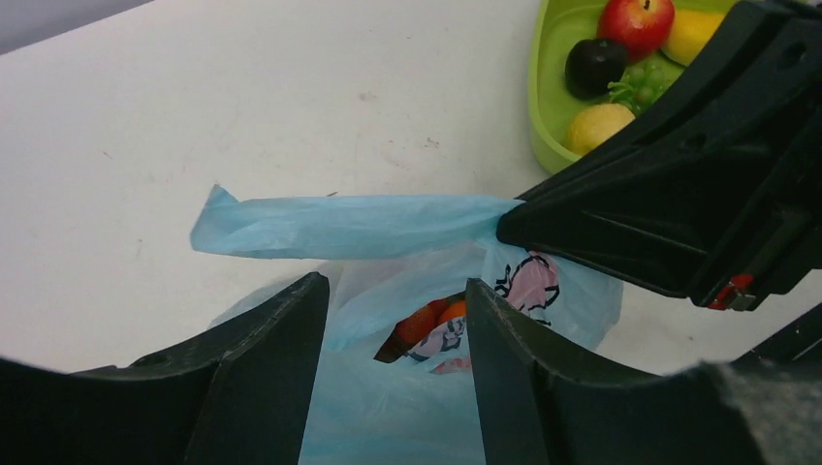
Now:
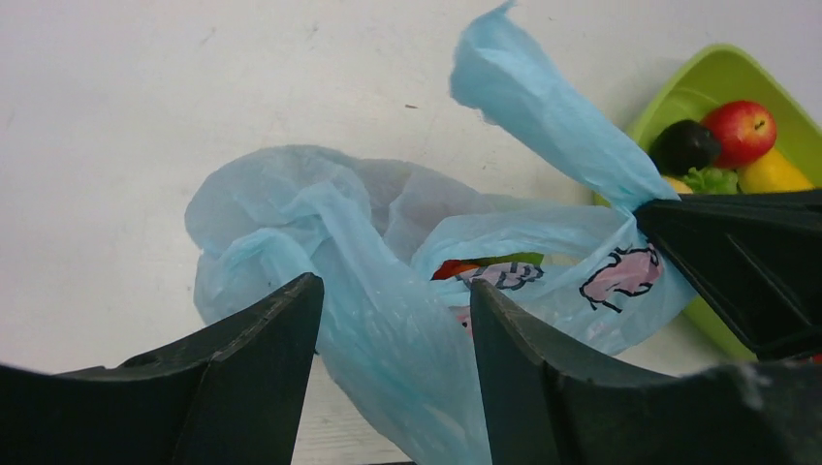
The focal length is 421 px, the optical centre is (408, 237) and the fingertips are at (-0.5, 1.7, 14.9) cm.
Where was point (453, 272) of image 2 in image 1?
[400, 352]
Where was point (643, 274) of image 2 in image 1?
[540, 283]
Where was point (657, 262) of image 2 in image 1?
[547, 263]
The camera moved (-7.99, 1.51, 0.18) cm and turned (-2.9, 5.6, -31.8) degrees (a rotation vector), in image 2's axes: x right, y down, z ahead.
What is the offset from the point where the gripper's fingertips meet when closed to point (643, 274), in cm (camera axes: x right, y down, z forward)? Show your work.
Same point in image 1: (540, 283)
Lens distortion: small
Corrected for the turn = (540, 283) rotated by (2.9, -5.6, 31.8) degrees = (460, 312)
Parallax in x = 460 - 643 = -183 px
Pixels from centre = 460 - 408 = 52 px
Depth = (focal length * move right - pixels from centre * move ahead) / parallax = (421 * (-7.99) - 52 * 0.18) / (-183) = (-3363.79 - 9.36) / (-183) = -3373.15 / (-183) = 18.4 cm
Right of the camera = (x - centre x) * depth / focal length = (643 - 408) * 18.4 / 421 = 10.3 cm
Down from the camera = (y - centre y) * depth / focal length = (274 - 237) * 18.4 / 421 = 1.6 cm
From the fingertips = (right, down, depth) - fingertips = (10.3, 1.6, 18.4) - (-0.5, 1.7, 14.9) = (10.8, -0.1, 3.5) cm
Would closing now pinch that exact spot? no
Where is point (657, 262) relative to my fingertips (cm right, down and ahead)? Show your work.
Same point in image 1: (547, 263)
Lens distortion: small
Corrected for the turn = (547, 263) rotated by (2.9, -5.6, 31.8) degrees = (476, 299)
Parallax in x = 476 - 657 = -181 px
Pixels from centre = 476 - 408 = 68 px
Depth = (focal length * move right - pixels from centre * move ahead) / parallax = (421 * (-7.99) - 68 * 0.18) / (-181) = (-3363.79 - 12.24) / (-181) = -3376.03 / (-181) = 18.7 cm
Right of the camera = (x - centre x) * depth / focal length = (657 - 408) * 18.7 / 421 = 11.1 cm
Down from the camera = (y - centre y) * depth / focal length = (262 - 237) * 18.7 / 421 = 1.1 cm
From the fingertips = (right, down, depth) - fingertips = (11.1, 1.1, 18.7) - (-0.5, 1.7, 14.9) = (11.6, -0.6, 3.8) cm
Would closing now pinch that exact spot? no
